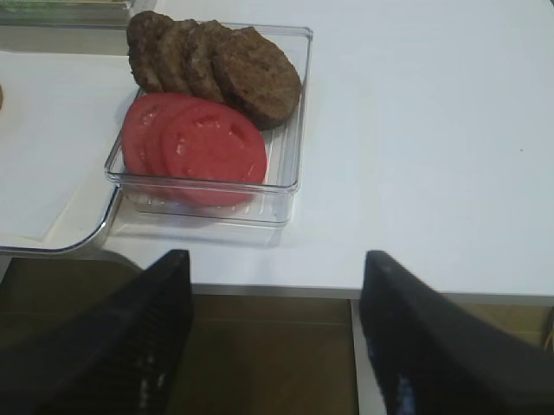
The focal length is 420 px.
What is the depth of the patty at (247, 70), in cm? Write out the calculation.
True size ≈ 8.3 cm
Edge pixels: (217, 45), (294, 108)
Apparent size = √((294 − 217)² + (108 − 45)²) = 99 px
Distance = focal length × true size / apparent size = 420 × 8.3 / 99 = 35.2 cm
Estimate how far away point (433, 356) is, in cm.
8.4
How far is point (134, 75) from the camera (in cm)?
33.1
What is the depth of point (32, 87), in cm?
40.6
